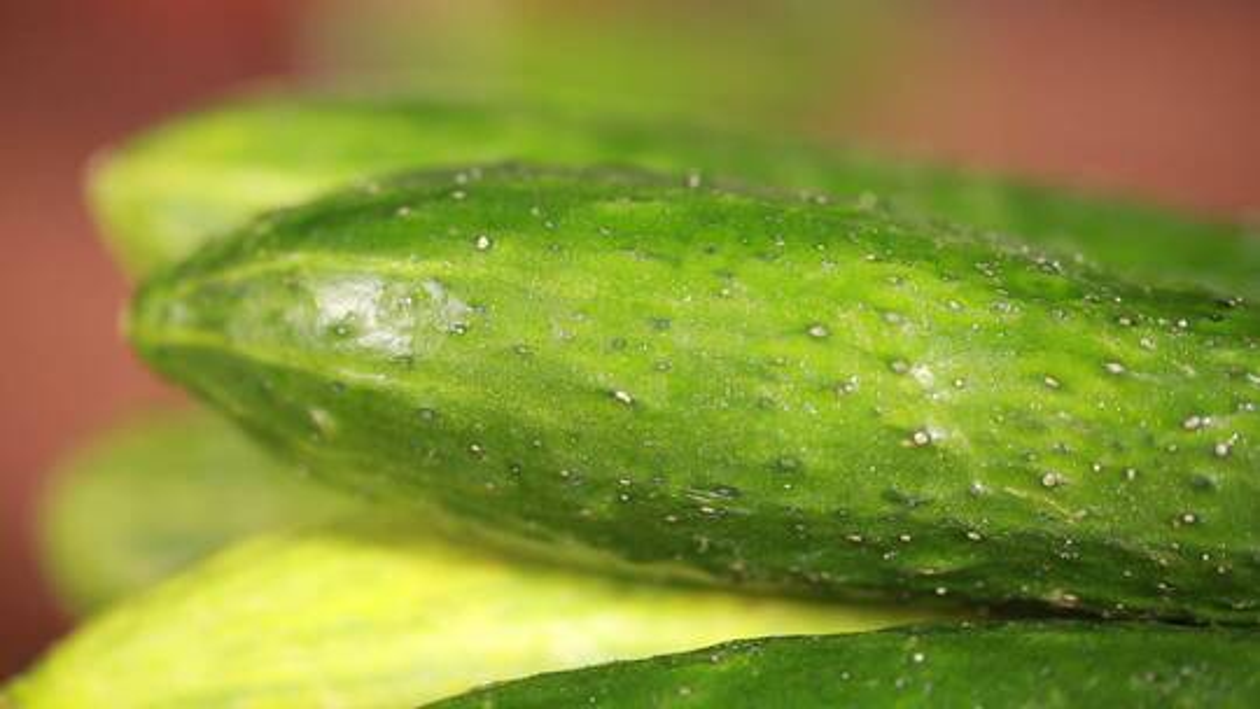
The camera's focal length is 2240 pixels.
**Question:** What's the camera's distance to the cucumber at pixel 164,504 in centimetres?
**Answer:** 24.6 cm

